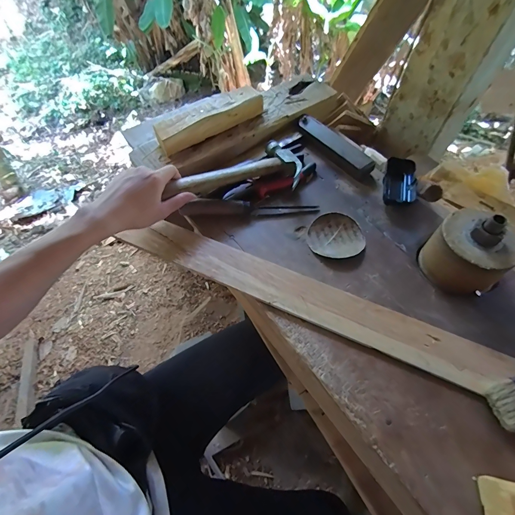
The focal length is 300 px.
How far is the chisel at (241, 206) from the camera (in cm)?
51.8
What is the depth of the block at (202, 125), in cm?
57.3
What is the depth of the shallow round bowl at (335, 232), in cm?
48.9
